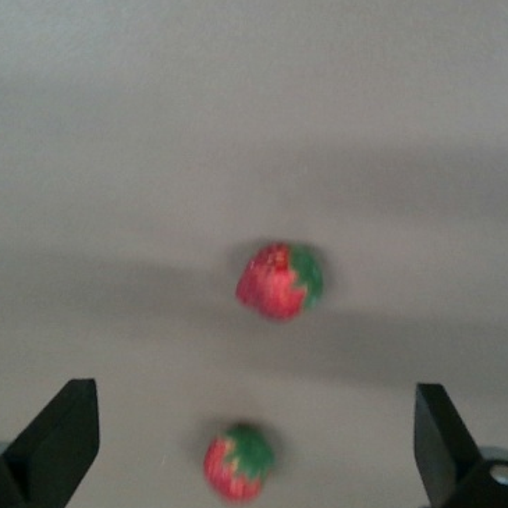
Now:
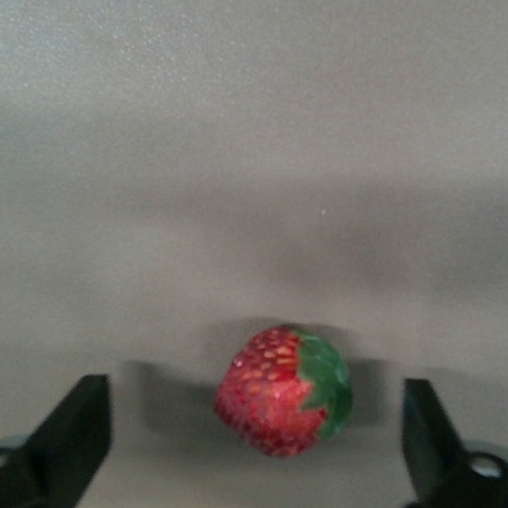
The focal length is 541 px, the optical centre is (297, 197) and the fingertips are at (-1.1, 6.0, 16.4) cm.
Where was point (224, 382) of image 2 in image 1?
[241, 279]
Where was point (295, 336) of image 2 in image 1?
[286, 248]
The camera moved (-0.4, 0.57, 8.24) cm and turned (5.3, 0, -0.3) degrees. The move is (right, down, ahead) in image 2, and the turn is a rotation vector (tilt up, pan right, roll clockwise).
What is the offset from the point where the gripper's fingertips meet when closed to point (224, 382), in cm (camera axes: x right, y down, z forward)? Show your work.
Match in image 1: (241, 279)
Lens distortion: small
Corrected for the turn = (241, 279) rotated by (-5.3, 0, 0.3) degrees = (239, 331)
Shift in y = 331 − 382 = -51 px
Pixels from centre = 331 − 197 = 134 px
Depth = (focal length × move down − pixels from centre × move ahead) / shift = (541 × 0.57 − 134 × 8.24) / (-51) = (308.37 − 1104.16) / (-51) = -795.79 / (-51) = 15.6 cm
Right of the camera = (x − centre x) × depth / focal length = (224 − 297) × 15.6 / 541 = -2.1 cm
Down from the camera = (y − centre y) × depth / focal length = (382 − 197) × 15.6 / 541 = 5.3 cm
From the fingertips = (right, down, depth) − fingertips = (-2.1, 5.3, 15.6) − (-1.1, 6.0, 16.4) = (-1.0, -0.7, -0.8) cm
If I closed now, would that point be between the fingertips? yes
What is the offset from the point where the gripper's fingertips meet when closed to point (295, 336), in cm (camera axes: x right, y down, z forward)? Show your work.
Match in image 1: (286, 248)
Lens distortion: small
Corrected for the turn = (286, 248) rotated by (-5.3, 0, 0.3) degrees = (285, 299)
Shift in y = 299 − 336 = -37 px
Pixels from centre = 299 − 197 = 102 px
Depth = (focal length × move down − pixels from centre × move ahead) / shift = (541 × 0.57 − 102 × 8.24) / (-37) = (308.37 − 840.48) / (-37) = -532.11 / (-37) = 14.4 cm
Right of the camera = (x − centre x) × depth / focal length = (295 − 297) × 14.4 / 541 = -0.1 cm
Down from the camera = (y − centre y) × depth / focal length = (336 − 197) × 14.4 / 541 = 3.7 cm
From the fingertips = (right, down, depth) − fingertips = (-0.1, 3.7, 14.4) − (-1.1, 6.0, 16.4) = (1.0, -2.3, -2.0) cm
If I closed now, would that point be between the fingertips? no
